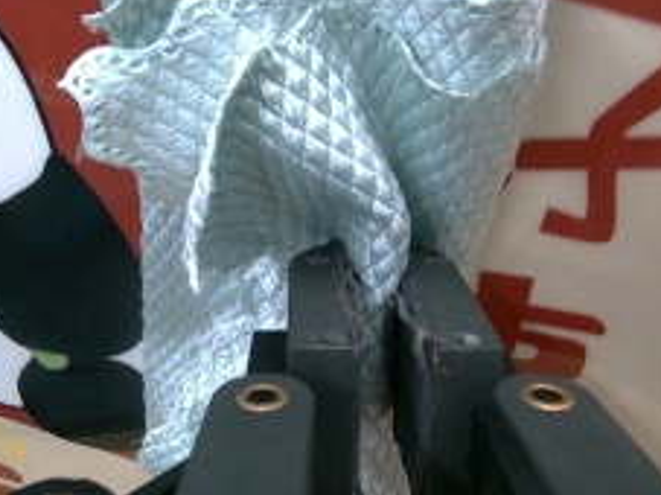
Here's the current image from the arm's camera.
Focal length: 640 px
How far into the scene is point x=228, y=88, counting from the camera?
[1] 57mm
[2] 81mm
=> 2
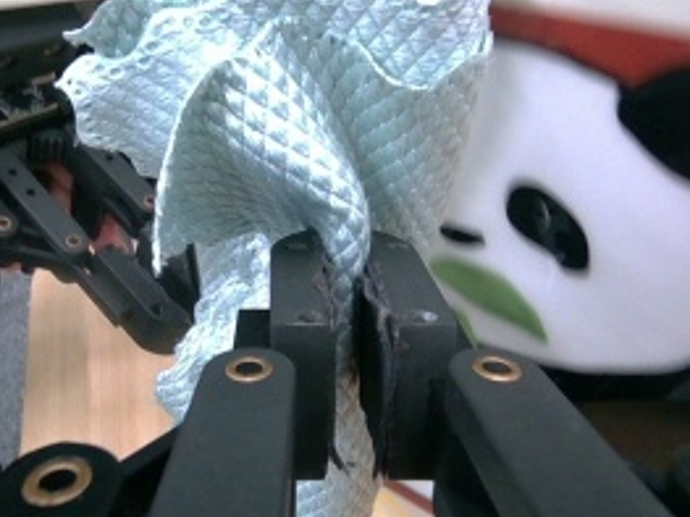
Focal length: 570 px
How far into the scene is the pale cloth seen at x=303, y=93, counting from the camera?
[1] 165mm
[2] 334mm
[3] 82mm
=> 3
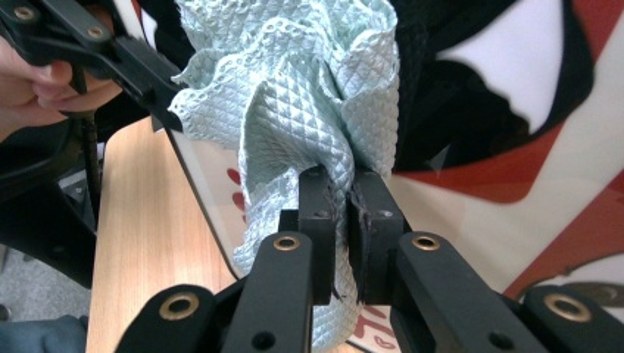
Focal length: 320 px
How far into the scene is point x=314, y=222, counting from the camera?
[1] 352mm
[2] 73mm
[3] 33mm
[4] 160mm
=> 2
